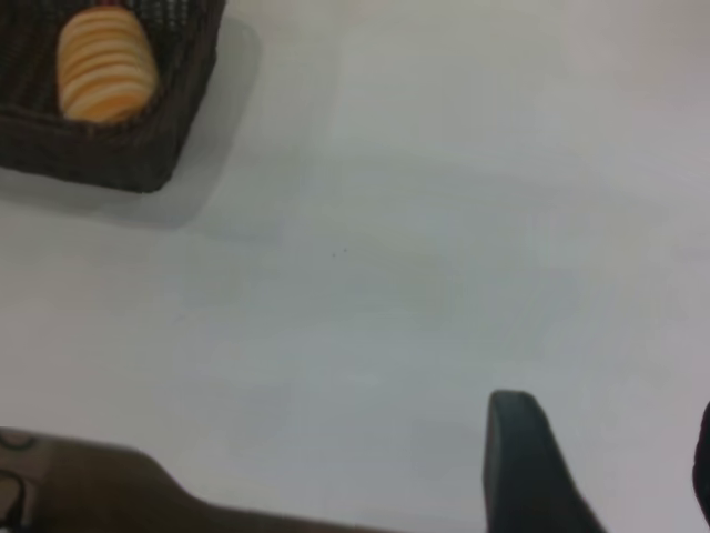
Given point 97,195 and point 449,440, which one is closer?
point 449,440

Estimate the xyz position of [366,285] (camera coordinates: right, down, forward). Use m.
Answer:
(0.012, 0.010, 0.462)

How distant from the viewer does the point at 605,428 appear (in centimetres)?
42.5

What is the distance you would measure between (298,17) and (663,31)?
30.2 centimetres

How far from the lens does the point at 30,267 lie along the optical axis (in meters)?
0.463

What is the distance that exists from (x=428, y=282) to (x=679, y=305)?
6.67 inches

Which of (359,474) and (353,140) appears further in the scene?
(353,140)

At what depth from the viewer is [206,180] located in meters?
0.495

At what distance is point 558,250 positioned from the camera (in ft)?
1.564

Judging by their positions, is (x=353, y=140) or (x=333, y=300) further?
(x=353, y=140)

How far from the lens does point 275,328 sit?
0.448 metres

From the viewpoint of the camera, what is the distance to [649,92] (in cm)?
53.7

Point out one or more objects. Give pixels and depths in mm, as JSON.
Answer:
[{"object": "basket", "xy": [122, 156], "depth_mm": 410}, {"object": "bread", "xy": [103, 61], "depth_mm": 442}]

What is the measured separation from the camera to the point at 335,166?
0.503 m

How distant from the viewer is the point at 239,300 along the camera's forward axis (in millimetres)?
456

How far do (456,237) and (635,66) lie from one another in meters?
0.219

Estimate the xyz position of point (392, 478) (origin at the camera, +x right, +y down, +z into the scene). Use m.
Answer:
(0.026, 0.125, 0.409)

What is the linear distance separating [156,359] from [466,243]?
0.736ft
